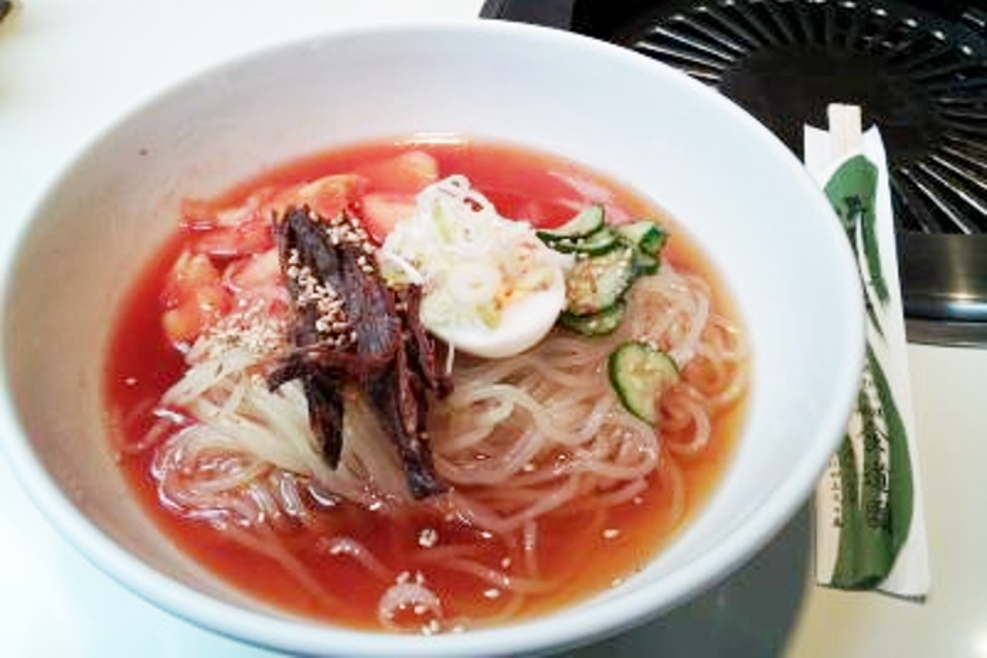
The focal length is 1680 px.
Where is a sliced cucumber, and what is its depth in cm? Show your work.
Pixel: (641, 376)
Edge pixels: (632, 341), (651, 424)
Size in pixels = √((651 − 632)² + (424 − 341)²) = 85 px
Actual size ≈ 2.1 cm
Distance from the camera = focal length × actual size ÷ size in pixels = 1680 × 2.1 ÷ 85 = 41.5 cm
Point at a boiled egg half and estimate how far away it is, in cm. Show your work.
Pixel: (477, 271)
Edge pixels: (411, 215), (545, 334)
Size in pixels = √((545 − 411)² + (334 − 215)²) = 179 px
Actual size ≈ 4.5 cm
Distance from the camera = focal length × actual size ÷ size in pixels = 1680 × 4.5 ÷ 179 = 42.2 cm
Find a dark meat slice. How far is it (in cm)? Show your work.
Pixel: (356, 344)
Edge pixels: (296, 209), (425, 495)
Size in pixels = √((425 − 296)² + (495 − 209)²) = 314 px
Actual size ≈ 7.4 cm
Distance from the camera = focal length × actual size ÷ size in pixels = 1680 × 7.4 ÷ 314 = 39.6 cm
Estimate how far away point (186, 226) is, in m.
0.467
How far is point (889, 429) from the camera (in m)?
0.413
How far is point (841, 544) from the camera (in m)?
0.392
